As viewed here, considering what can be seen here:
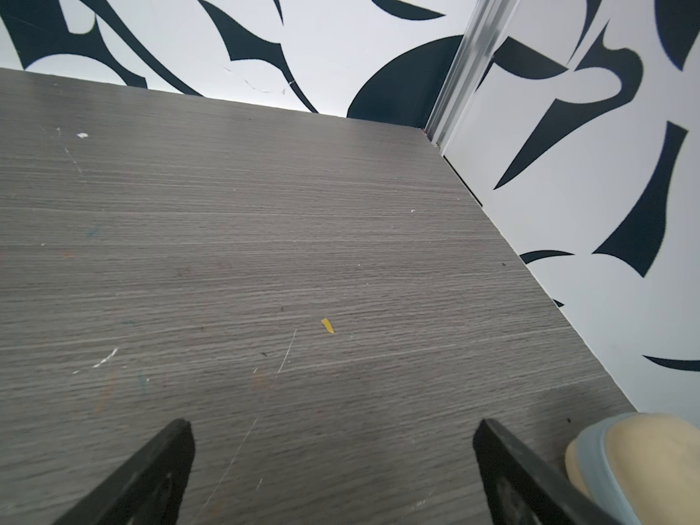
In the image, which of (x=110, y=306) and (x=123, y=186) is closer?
(x=110, y=306)

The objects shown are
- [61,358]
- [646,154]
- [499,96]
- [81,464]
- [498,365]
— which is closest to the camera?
[81,464]

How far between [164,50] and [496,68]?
42.2 cm

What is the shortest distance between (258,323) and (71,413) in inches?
3.63

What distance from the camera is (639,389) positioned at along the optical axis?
272mm

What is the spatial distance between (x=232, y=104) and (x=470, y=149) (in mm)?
342

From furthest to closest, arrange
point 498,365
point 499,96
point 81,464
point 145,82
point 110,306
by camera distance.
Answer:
point 499,96
point 145,82
point 498,365
point 110,306
point 81,464

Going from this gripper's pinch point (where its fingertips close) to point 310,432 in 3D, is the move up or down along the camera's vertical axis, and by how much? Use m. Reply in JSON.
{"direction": "down", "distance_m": 0.030}

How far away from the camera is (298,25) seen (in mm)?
359

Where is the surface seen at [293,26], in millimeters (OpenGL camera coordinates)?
(-70, 270, -359)

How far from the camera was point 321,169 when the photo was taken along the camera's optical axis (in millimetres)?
314

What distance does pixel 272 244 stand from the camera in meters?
0.23

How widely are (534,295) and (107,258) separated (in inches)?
13.11

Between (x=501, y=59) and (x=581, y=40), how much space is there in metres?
0.10

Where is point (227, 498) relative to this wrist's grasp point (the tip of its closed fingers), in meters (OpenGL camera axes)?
(-0.047, -0.044, -0.030)

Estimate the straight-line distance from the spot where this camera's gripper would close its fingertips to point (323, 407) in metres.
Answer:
0.07

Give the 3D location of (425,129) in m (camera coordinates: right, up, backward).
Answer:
(0.125, 0.210, -0.505)

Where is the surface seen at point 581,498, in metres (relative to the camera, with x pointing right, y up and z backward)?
(0.050, -0.047, -0.065)

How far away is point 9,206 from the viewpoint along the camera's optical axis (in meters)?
0.18

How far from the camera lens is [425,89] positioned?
0.46 metres

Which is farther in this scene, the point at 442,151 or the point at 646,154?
the point at 442,151

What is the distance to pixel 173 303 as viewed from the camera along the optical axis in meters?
0.17

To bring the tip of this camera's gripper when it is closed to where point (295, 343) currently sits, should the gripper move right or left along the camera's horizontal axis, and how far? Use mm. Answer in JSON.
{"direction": "left", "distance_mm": 28}

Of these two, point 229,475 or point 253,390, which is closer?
point 229,475

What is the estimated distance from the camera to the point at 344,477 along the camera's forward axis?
14.0 cm

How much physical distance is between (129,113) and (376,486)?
0.37 metres

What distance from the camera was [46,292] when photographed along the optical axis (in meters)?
0.16
